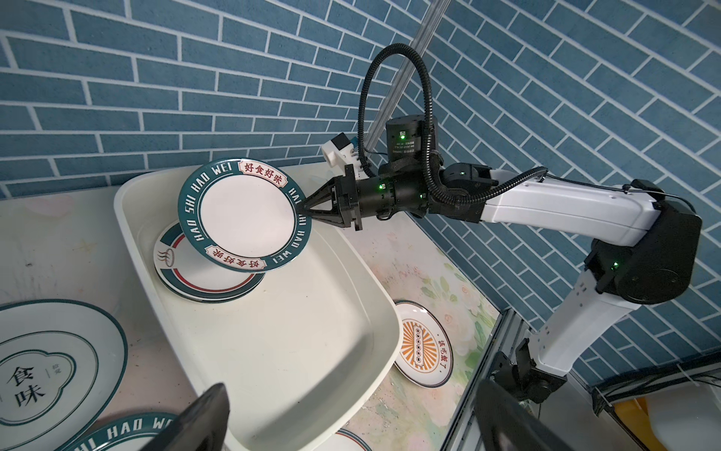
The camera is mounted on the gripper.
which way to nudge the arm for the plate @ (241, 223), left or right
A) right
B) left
B
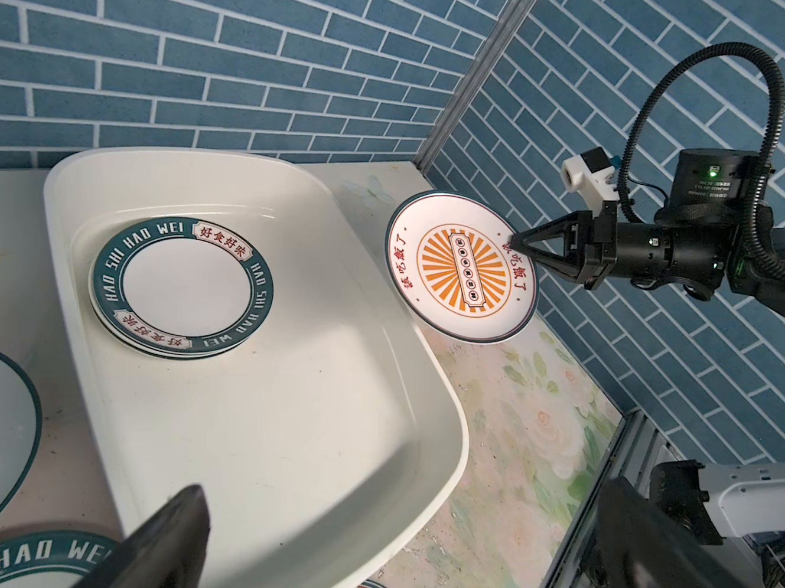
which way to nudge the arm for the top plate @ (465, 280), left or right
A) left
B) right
B
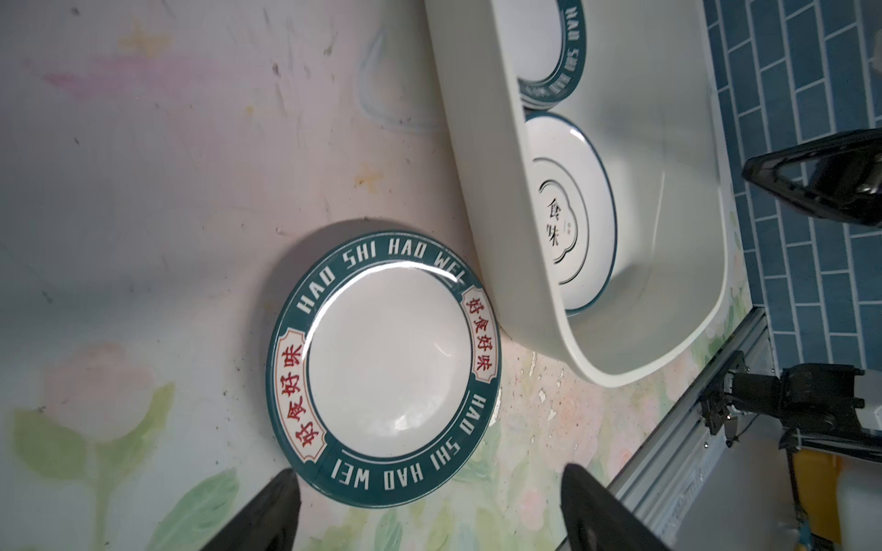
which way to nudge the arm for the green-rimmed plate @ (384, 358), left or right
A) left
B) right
A
